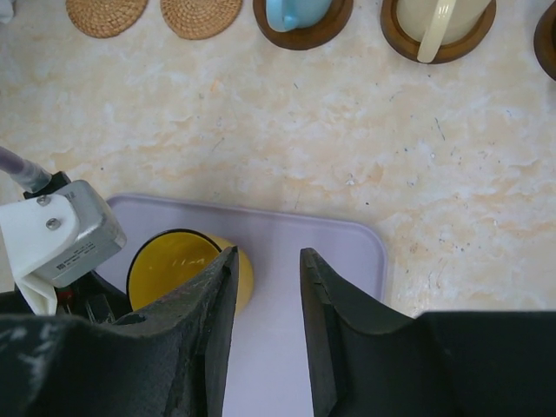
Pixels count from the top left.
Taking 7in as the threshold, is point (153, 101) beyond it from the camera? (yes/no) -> yes
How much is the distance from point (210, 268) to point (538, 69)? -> about 15.0in
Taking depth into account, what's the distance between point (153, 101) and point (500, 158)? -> about 14.5in
